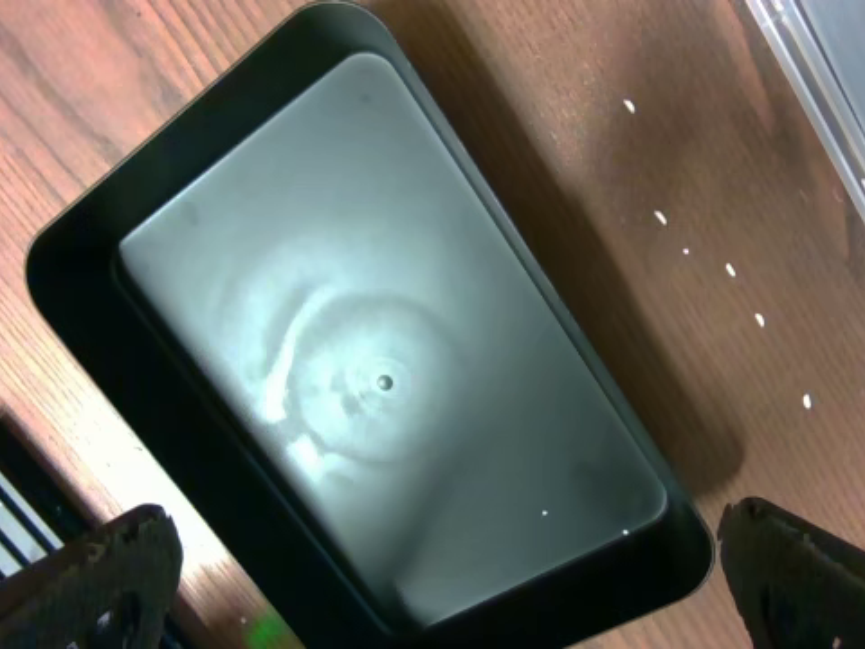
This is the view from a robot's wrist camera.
[request] Would the gripper still be short of the black tray at pixel (298, 300) after advancing 300 mm in the direction it points?
(a) No
(b) Yes
[reply] (a)
[request] Horizontal alignment with the black tray at pixel (298, 300) requires moving which way, left or right?
(a) right
(b) left
[reply] (b)
